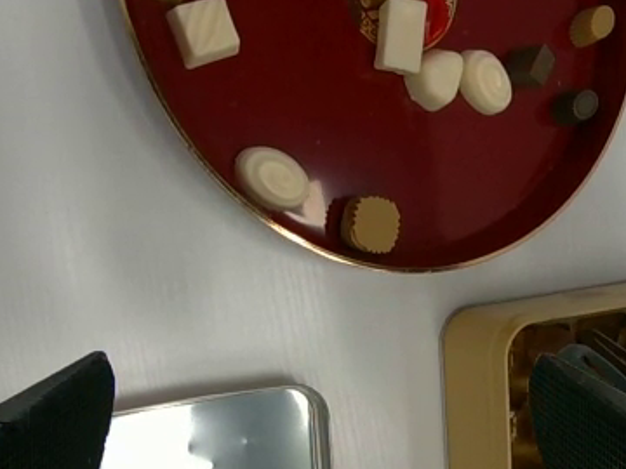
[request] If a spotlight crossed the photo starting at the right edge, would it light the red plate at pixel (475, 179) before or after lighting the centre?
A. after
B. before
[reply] B
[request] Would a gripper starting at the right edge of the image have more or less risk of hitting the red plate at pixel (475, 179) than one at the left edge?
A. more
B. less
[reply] A
